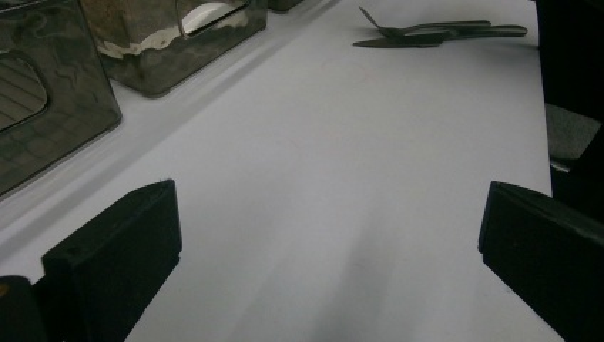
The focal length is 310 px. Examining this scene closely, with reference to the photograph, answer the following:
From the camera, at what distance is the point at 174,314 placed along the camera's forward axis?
0.424 ft

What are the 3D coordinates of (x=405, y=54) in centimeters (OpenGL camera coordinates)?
(10.1, 11.4, -30.2)

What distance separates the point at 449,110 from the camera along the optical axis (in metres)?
0.249

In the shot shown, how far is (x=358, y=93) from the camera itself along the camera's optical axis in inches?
9.84

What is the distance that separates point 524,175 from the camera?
20.8 cm

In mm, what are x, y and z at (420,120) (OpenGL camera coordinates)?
(91, 39, -236)

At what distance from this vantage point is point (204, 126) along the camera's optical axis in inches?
8.09

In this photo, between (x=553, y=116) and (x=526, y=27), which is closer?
(x=526, y=27)

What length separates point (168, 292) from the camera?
0.442 ft

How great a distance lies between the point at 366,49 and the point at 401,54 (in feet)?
0.112

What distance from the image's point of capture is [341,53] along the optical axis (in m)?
0.289

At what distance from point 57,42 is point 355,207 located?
17.0cm

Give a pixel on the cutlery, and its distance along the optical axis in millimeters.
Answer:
(440, 33), 331 millimeters

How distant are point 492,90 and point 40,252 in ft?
1.114

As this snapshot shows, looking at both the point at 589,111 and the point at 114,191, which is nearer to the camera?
the point at 114,191

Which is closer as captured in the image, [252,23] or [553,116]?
[252,23]

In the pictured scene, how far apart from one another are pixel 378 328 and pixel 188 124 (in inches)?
6.44

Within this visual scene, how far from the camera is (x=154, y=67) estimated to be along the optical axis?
0.656 feet
